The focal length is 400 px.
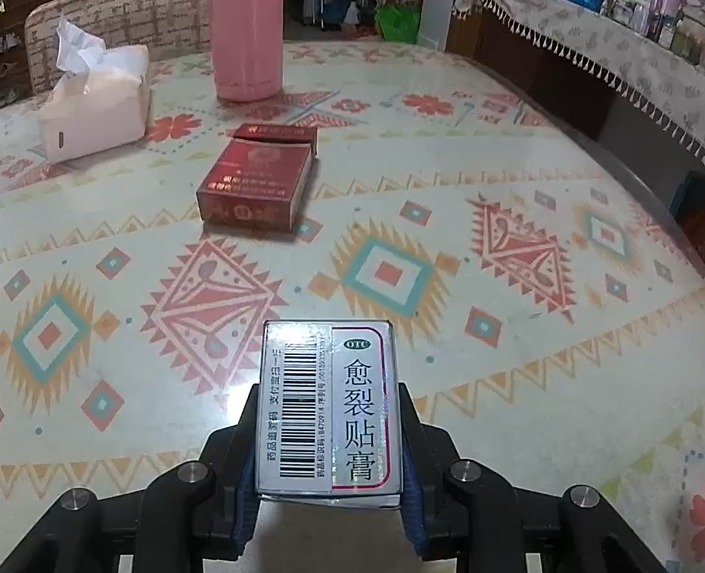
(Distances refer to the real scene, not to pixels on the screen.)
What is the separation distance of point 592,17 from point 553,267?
115.9 cm

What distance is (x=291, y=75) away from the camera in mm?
401

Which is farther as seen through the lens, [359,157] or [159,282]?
[359,157]

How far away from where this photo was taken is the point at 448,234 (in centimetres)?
23.9

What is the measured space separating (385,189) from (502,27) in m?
1.424

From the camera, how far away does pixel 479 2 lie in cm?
124.7

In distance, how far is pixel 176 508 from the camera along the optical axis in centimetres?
6.4

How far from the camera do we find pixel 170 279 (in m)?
0.197

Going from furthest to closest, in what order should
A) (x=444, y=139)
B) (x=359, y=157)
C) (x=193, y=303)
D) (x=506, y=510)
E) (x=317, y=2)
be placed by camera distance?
(x=317, y=2), (x=444, y=139), (x=359, y=157), (x=193, y=303), (x=506, y=510)

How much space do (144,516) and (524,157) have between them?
1.194 ft

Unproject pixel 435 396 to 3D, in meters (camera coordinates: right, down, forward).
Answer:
(0.036, 0.048, 0.168)

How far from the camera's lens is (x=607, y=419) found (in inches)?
6.45

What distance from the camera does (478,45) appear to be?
1.368 m

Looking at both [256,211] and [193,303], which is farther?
[256,211]

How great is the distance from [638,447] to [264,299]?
0.209 metres

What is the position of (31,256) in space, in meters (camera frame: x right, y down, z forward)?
(-0.207, -0.021, 0.198)

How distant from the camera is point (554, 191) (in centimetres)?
29.0

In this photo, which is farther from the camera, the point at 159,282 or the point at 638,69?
the point at 638,69

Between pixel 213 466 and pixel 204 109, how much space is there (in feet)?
1.135

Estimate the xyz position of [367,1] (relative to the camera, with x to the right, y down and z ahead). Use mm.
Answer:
(177, -2630, 3024)

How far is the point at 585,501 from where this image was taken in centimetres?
6.4

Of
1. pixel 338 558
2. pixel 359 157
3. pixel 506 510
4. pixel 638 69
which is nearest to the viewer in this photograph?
pixel 506 510

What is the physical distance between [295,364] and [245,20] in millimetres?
320
